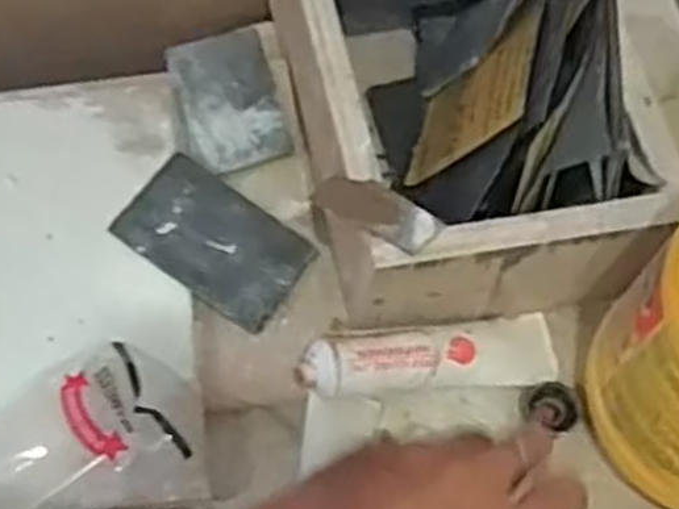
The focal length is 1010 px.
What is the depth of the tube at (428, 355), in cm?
61.6
